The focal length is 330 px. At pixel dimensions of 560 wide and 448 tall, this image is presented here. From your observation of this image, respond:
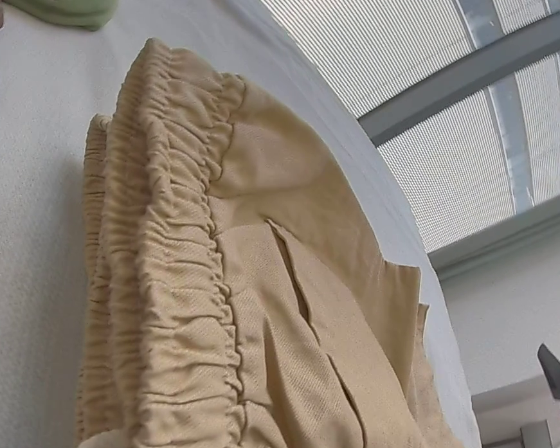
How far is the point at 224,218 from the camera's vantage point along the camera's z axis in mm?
101

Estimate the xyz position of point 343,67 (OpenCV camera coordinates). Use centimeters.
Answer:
(25.4, -62.3, 132.1)

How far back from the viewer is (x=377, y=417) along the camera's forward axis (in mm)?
107

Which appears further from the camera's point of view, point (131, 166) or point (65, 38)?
point (65, 38)

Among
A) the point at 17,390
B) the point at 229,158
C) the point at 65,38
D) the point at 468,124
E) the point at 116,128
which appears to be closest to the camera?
the point at 17,390

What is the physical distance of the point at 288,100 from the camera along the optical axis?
0.42m

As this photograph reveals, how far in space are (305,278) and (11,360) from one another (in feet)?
0.36

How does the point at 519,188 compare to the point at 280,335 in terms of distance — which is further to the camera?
the point at 519,188

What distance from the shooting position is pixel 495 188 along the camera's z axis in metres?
1.70

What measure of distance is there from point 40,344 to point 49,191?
54 millimetres

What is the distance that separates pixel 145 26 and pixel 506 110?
165.9 centimetres

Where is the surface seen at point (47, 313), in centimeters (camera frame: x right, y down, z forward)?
(-6.5, 2.2, 7.8)

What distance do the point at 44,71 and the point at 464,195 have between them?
1930 millimetres

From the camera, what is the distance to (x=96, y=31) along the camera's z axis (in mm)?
175

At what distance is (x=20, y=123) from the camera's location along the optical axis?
0.335ft

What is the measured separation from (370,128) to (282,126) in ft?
4.74

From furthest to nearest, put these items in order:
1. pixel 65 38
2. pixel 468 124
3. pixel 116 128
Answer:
pixel 468 124
pixel 65 38
pixel 116 128

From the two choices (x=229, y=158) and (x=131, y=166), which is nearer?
(x=131, y=166)

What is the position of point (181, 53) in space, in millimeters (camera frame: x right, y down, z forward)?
(-27, -52, 96)

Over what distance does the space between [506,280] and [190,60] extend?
86.75 inches

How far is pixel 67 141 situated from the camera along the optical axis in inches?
4.60

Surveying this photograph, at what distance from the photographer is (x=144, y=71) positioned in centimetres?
8.8

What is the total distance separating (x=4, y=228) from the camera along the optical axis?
7.9 cm
